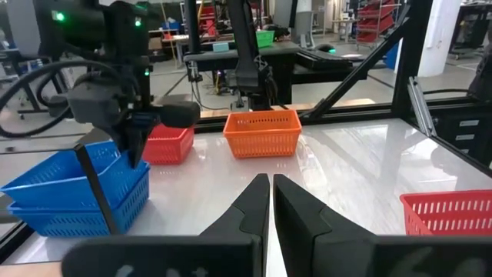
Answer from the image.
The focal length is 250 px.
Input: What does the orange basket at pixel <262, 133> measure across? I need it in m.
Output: 0.146 metres
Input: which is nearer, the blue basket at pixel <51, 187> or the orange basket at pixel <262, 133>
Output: The blue basket
